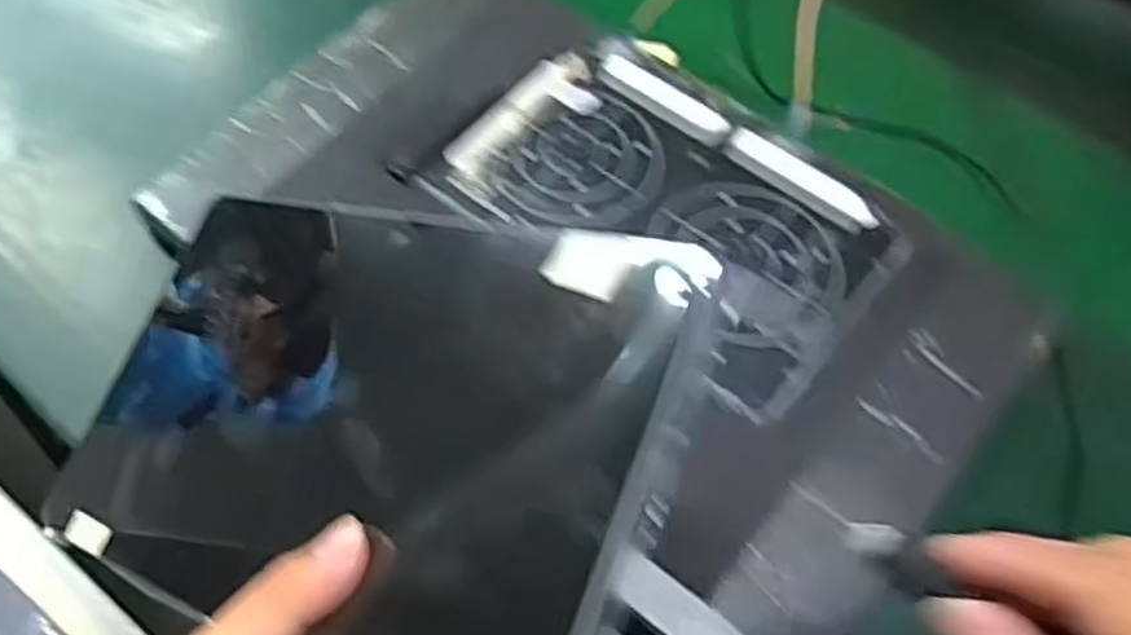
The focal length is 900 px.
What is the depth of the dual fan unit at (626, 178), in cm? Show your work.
Edge pixels: (498, 94), (837, 335)
True size ≈ 21.3 cm
Size in the image = √((837 − 498)² + (335 − 94)²) = 416 px
Depth = focal length × true size ÷ size in the image = 900 × 21.3 ÷ 416 = 46.1 cm
